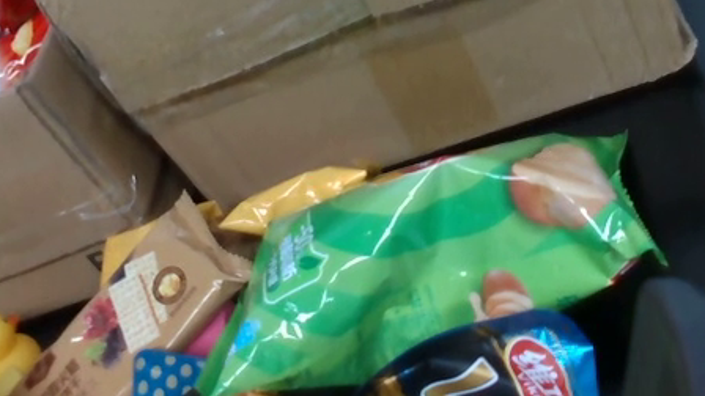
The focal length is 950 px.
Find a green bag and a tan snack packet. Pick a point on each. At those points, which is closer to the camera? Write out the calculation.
Green bag: pixel (512, 228), depth: about 36.9 cm
Tan snack packet: pixel (177, 277), depth: about 45.5 cm
Depths: 36.9 < 45.5
Closer: green bag
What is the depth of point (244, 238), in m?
0.487
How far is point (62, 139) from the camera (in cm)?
49.9
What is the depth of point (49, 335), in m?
0.563
